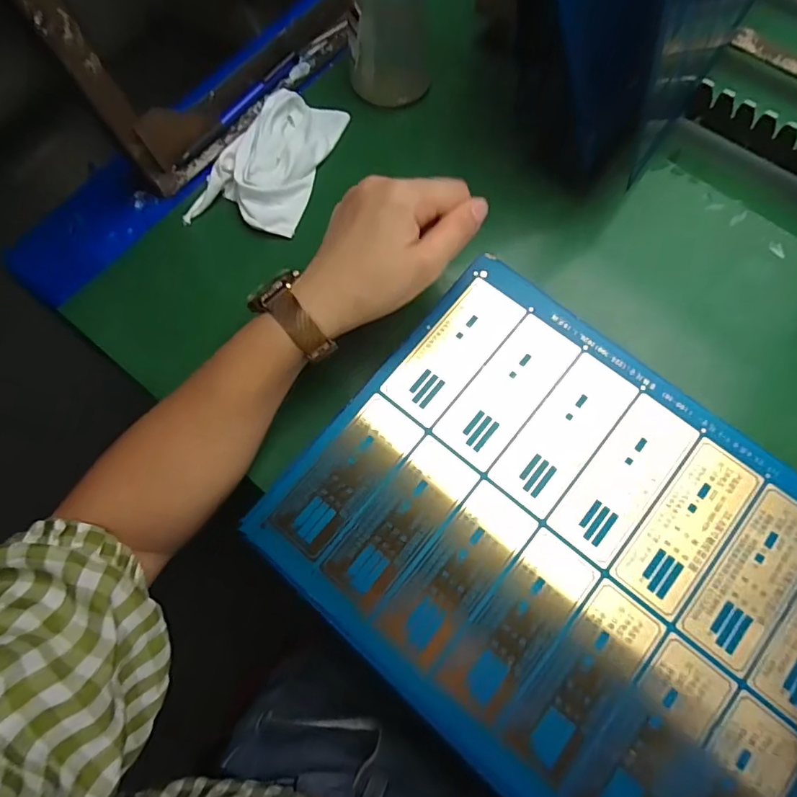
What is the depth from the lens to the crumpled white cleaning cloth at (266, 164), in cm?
38.4
